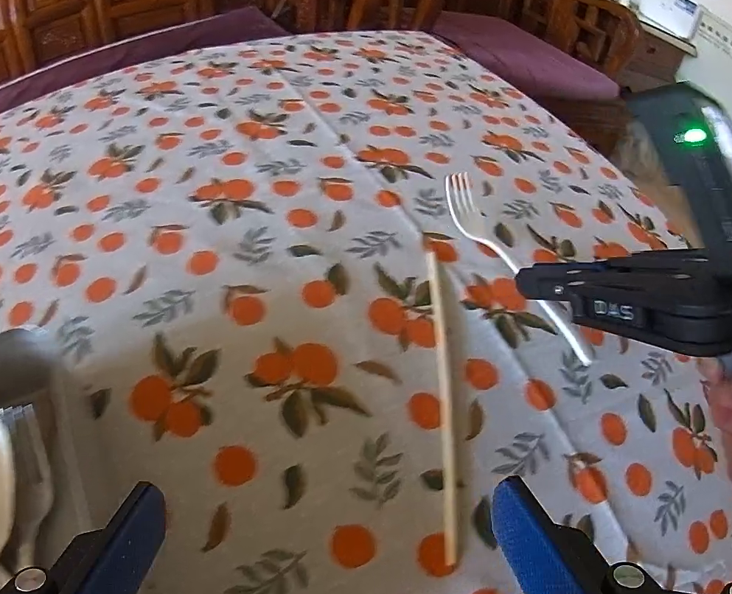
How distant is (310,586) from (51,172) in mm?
401

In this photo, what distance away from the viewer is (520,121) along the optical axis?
0.474 m

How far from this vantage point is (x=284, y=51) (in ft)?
1.763

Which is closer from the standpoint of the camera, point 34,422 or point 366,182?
point 34,422

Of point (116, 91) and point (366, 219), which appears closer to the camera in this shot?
point (366, 219)

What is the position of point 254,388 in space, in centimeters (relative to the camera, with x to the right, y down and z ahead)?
(-5.7, 4.7, 22.5)

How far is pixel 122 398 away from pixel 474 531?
7.57 inches

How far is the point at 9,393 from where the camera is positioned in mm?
189

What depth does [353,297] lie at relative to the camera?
271mm

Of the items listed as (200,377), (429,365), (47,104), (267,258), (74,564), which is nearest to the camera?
(74,564)

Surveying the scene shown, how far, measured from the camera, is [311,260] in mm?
286

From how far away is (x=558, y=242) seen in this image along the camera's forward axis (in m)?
0.337

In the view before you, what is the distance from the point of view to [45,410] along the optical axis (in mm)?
195

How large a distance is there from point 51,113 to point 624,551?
0.669 meters

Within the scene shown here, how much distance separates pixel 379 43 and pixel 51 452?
2.097ft

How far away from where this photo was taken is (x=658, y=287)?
0.493 feet

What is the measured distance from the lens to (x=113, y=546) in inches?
2.96

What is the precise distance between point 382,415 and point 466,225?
0.554ft

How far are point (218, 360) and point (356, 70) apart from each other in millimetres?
422

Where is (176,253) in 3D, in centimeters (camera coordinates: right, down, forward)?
(-12.4, -3.2, 28.1)

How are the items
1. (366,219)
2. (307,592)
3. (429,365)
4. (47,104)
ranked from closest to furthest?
(307,592) < (429,365) < (366,219) < (47,104)

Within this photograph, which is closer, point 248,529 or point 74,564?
point 74,564

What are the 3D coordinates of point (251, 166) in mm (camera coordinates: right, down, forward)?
(-91, -107, 349)
